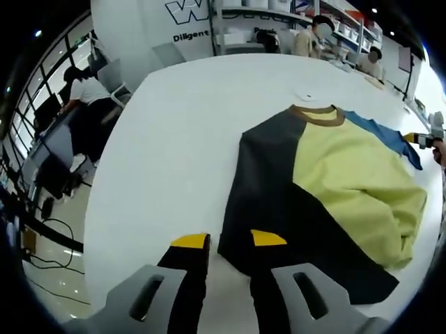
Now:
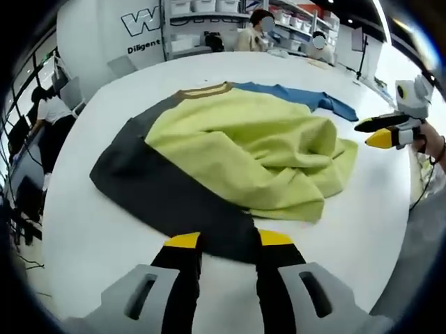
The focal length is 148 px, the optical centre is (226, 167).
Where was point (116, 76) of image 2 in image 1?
[163, 64]
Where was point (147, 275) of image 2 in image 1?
on the gripper
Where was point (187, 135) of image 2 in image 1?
[352, 197]
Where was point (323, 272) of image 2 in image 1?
on the gripper
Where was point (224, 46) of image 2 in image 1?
[280, 46]
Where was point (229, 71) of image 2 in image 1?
[320, 86]
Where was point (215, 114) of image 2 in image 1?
[350, 159]
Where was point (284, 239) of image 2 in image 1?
on the gripper
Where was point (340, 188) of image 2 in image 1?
out of view
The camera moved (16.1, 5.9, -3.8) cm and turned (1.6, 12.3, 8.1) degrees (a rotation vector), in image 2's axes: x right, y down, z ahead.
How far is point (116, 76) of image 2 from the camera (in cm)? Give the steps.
In image 1: (163, 64)
Lens distortion: too large to triangulate
Depth ≈ 101.1 cm
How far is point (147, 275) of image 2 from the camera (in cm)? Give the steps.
In image 1: it moves with the camera, so can't triangulate
Depth ≈ 5.1 cm
